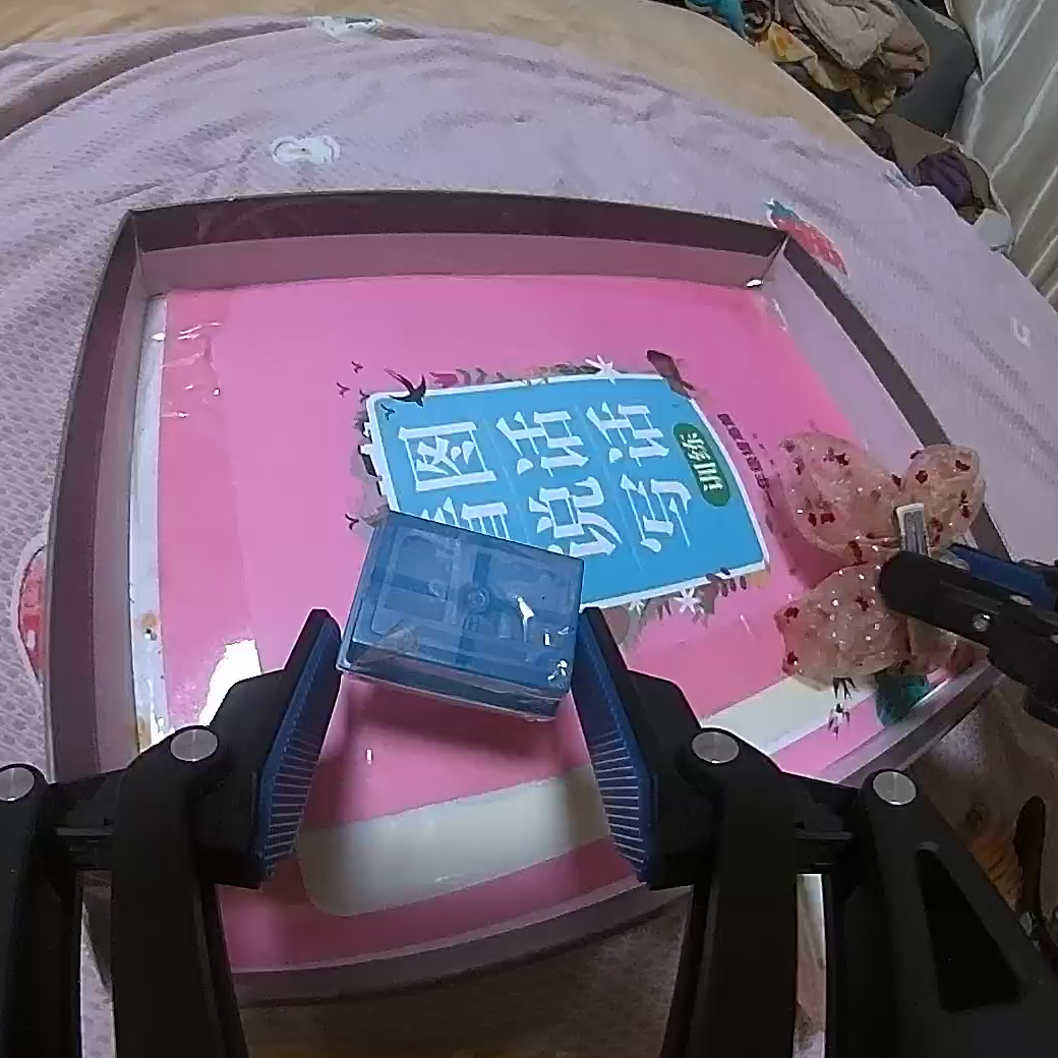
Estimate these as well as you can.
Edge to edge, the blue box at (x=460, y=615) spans 40 millimetres.
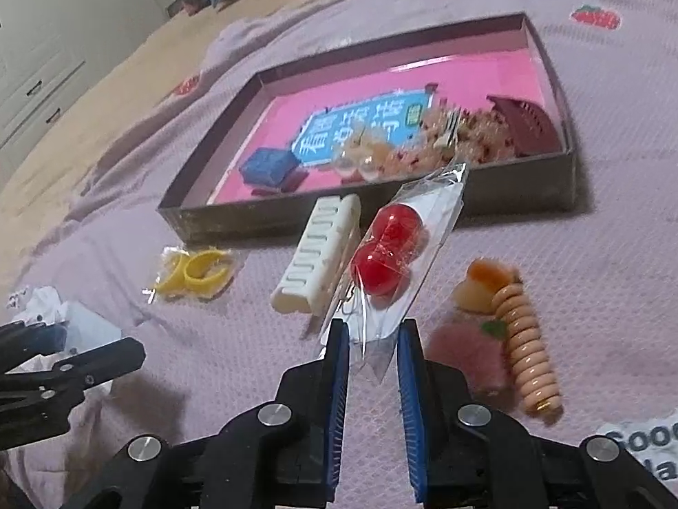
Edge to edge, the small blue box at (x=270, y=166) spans 41 millimetres.
